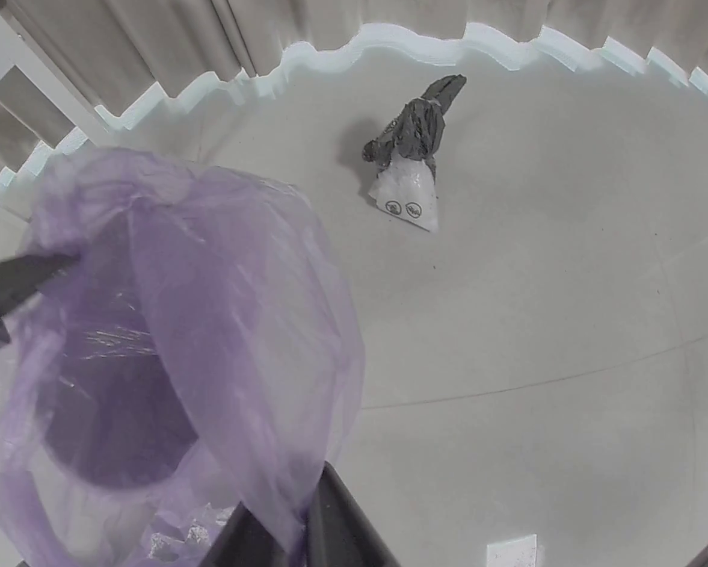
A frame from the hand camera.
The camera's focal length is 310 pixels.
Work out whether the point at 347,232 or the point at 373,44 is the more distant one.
That would be the point at 373,44.
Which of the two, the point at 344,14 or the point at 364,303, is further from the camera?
It would be the point at 344,14.
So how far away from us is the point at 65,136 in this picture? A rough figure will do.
Close to 57 cm.
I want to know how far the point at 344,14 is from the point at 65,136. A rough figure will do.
About 78 cm.
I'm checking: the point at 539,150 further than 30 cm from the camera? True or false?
True.
